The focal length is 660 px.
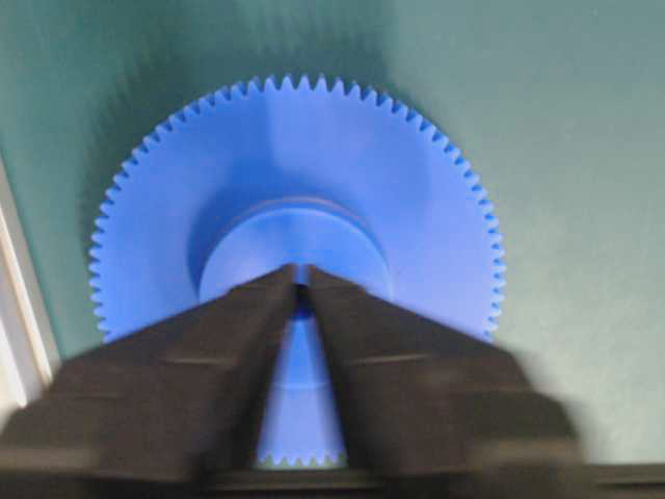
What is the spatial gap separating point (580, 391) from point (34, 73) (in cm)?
21.4

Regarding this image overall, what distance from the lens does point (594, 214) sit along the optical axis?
0.216m

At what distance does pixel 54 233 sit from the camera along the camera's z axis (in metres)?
0.220

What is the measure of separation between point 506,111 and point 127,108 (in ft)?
0.386

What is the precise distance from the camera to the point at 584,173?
0.692ft

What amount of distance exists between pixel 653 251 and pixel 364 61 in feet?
0.380

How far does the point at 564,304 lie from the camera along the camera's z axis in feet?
0.747

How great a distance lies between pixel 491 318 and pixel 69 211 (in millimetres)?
146

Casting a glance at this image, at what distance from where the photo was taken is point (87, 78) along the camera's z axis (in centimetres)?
20.3

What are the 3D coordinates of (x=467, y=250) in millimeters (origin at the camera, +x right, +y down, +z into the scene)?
(48, 2, 215)

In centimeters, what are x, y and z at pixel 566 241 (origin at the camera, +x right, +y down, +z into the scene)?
(8.2, -0.1, 21.9)

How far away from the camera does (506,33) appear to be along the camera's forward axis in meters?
0.195

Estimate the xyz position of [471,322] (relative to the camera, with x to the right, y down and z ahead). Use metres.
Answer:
(0.051, 0.026, 0.223)

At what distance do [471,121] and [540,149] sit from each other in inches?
0.96

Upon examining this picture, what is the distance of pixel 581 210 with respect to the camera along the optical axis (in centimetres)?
21.6

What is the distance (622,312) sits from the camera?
22.9cm

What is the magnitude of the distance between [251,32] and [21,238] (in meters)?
0.102

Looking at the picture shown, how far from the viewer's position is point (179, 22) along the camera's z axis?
197 millimetres
